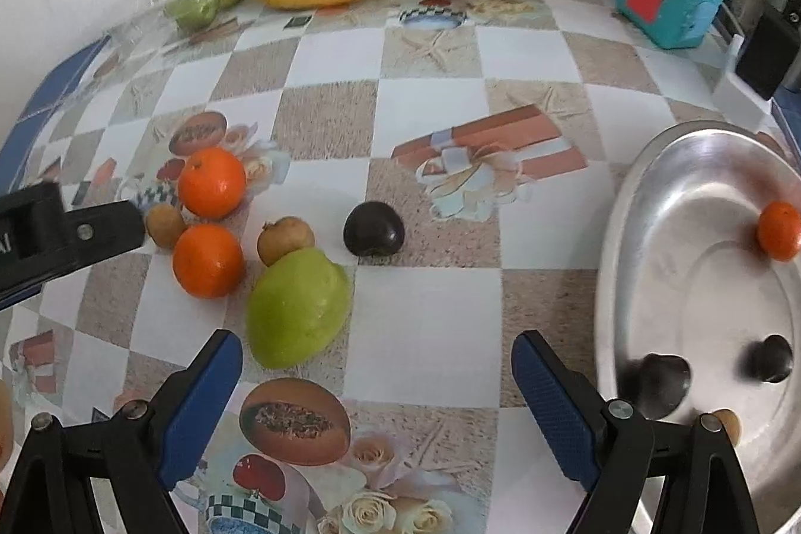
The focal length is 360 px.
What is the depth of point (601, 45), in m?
0.20
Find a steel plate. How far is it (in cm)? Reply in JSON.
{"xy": [670, 264], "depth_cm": 13.6}
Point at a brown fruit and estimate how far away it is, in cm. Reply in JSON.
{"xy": [288, 235], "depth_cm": 15.7}
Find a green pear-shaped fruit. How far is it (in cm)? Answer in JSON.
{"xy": [298, 307], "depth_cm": 13.1}
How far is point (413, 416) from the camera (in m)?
0.14
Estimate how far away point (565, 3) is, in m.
0.23
